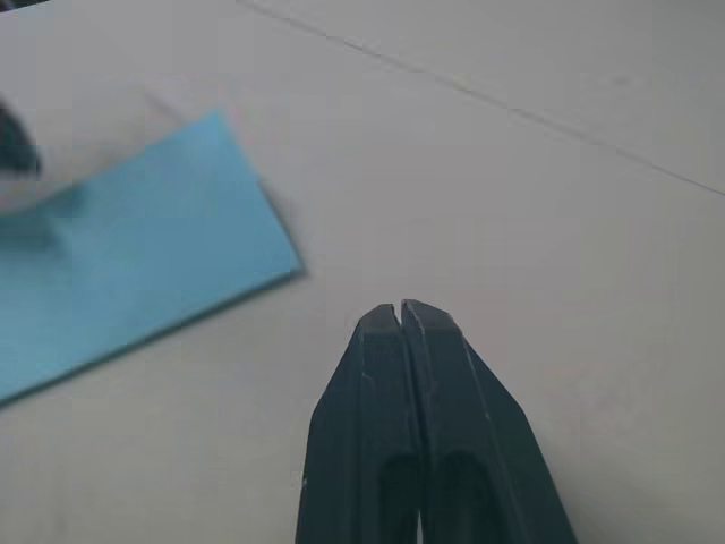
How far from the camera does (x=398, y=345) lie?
74mm

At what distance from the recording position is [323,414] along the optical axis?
64 mm

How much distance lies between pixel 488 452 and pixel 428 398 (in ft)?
0.04

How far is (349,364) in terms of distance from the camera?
7.3 centimetres

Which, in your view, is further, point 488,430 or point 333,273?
point 333,273

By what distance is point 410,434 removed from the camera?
0.198 feet

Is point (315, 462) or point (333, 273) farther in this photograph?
point (333, 273)

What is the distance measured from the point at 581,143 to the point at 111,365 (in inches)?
8.65

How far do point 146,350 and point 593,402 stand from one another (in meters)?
0.14

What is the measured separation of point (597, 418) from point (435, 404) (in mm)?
86

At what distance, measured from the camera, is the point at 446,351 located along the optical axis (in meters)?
0.07

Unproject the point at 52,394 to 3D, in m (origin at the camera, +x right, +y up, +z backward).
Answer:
(-0.097, -0.039, -0.136)

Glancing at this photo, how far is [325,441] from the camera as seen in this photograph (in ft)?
0.20

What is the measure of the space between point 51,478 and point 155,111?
18.3 centimetres

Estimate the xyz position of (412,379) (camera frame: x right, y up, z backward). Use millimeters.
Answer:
(8, -17, -69)

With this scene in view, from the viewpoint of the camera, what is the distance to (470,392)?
2.57 inches

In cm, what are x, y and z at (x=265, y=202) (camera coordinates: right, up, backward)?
(-3.9, 2.7, -17.9)

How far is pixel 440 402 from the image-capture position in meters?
0.06

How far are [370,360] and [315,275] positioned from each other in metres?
0.09

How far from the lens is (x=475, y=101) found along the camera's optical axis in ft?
0.78
